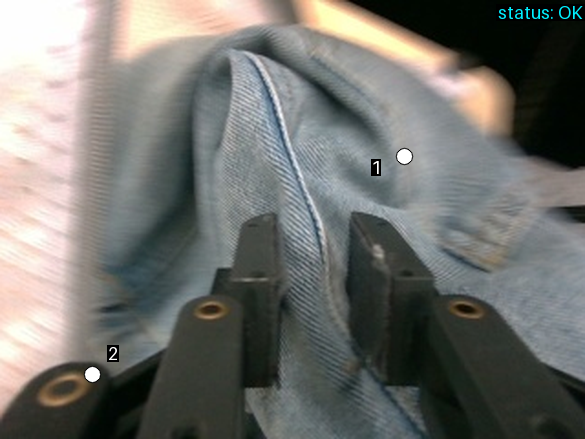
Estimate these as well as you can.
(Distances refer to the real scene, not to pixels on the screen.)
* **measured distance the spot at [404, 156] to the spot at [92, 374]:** 0.109 m.
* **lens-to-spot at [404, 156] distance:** 0.133 m.
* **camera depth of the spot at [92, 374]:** 0.060 m.
